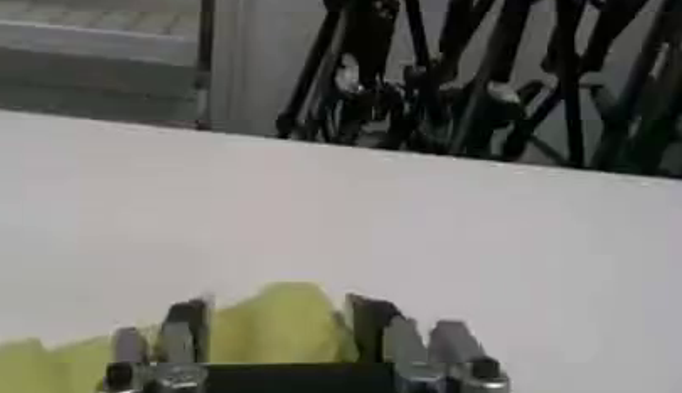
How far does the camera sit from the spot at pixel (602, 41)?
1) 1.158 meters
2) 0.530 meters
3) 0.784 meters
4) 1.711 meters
1) 1.158 meters
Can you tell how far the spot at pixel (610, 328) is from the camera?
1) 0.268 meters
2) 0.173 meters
1) 0.268 meters
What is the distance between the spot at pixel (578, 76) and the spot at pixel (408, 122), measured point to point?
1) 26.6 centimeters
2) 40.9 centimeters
2) 40.9 centimeters
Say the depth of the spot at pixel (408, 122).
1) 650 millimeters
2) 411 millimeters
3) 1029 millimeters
3) 1029 millimeters
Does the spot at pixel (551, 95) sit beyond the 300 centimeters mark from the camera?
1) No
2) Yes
1) No
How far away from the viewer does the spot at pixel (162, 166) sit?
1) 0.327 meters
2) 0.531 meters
1) 0.327 meters
